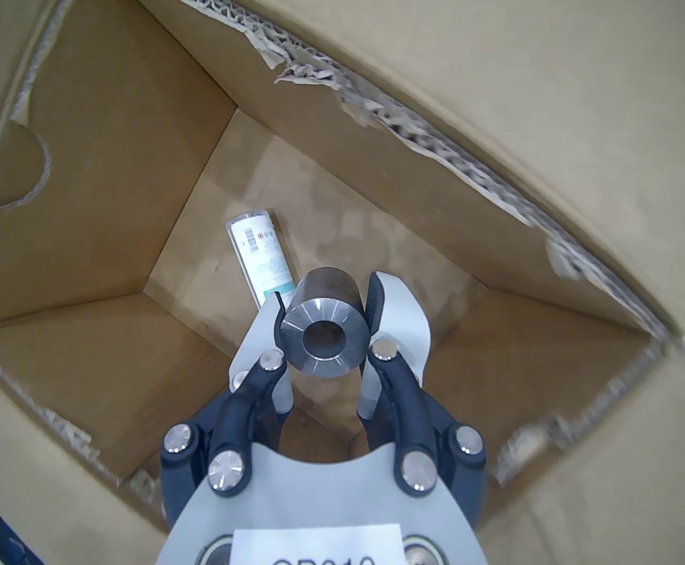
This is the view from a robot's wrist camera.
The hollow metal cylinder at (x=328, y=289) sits 109 millimetres from the camera.
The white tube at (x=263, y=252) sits 220 millimetres from the camera.
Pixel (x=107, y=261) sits 215 millimetres from the camera.
